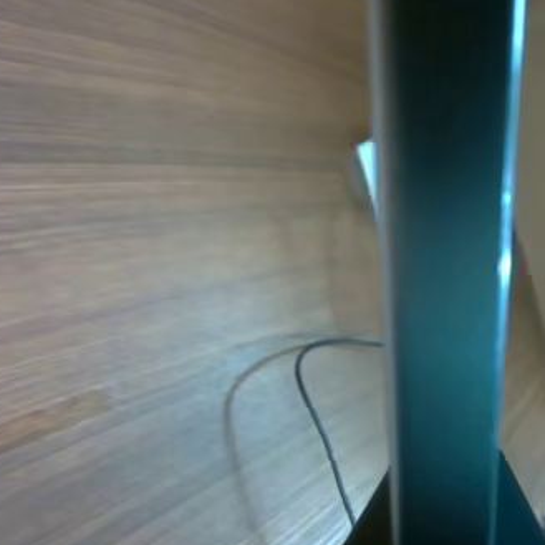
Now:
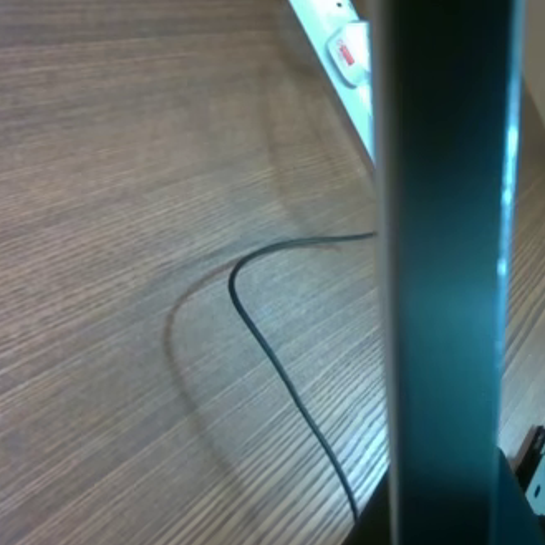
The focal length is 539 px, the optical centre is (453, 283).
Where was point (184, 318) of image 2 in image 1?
[246, 391]
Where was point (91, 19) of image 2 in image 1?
[228, 150]
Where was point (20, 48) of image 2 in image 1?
[181, 166]
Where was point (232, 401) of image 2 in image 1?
[269, 467]
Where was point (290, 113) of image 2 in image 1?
[345, 238]
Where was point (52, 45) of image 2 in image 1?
[200, 166]
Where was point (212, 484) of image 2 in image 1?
[243, 537]
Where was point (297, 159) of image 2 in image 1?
[344, 275]
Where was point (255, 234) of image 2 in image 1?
[307, 330]
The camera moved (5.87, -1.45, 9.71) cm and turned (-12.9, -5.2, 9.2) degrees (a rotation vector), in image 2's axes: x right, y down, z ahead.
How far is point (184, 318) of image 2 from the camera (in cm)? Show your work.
Same point in image 1: (246, 391)
Lens distortion: small
Without the rotation = (246, 391) rotated by (12.9, 5.2, -9.2) degrees = (314, 293)
Parallax in x = 314 - 184 = 130 px
Pixels from centre = 314 - 453 = -139 px
Depth = (focal length * move right - pixels from centre * move ahead) / parallax = (539 * 5.87 - (-139) * 9.71) / 130 = (3163.93 - (-1349.69)) / 130 = 4513.62 / 130 = 34.7 cm
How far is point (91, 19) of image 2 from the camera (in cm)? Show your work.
Same point in image 1: (228, 150)
Lens distortion: small
Without the rotation = (228, 150) rotated by (12.9, 5.2, -9.2) degrees = (240, 56)
Parallax in x = 240 - 91 = 149 px
Pixels from centre = 240 - 453 = -213 px
Depth = (focal length * move right - pixels from centre * move ahead) / parallax = (539 * 5.87 - (-213) * 9.71) / 149 = (3163.93 - (-2068.23)) / 149 = 5232.16 / 149 = 35.1 cm
